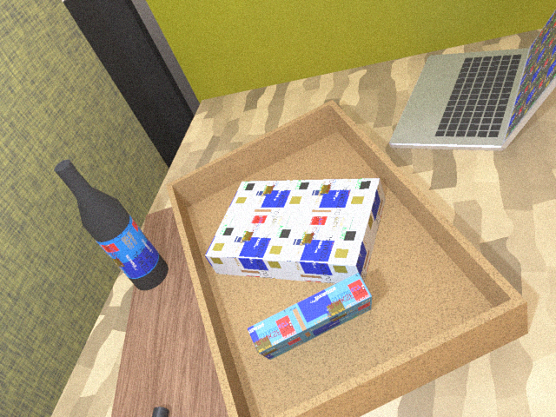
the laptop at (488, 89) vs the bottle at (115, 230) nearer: the bottle
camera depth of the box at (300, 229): 88 centimeters
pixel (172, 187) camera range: 107 centimeters
